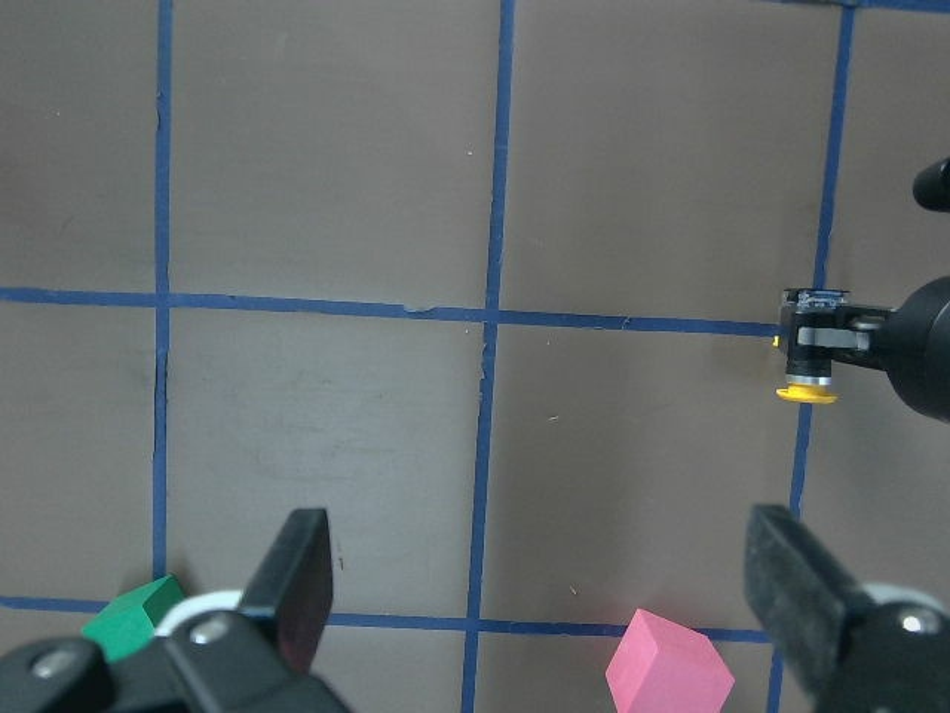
- After mirroring the image left-to-right, is the pink cube @ (664, 669) on the left or right side?
= left
- Would a robot that believes the green cube @ (123, 627) is further right than the pink cube @ (664, 669) in this view be mistaken?
= yes
- I want to add a text label beside the green cube @ (123, 627) on its side away from the gripper. Should it go to the right or left of the green cube @ (123, 627)?
= left
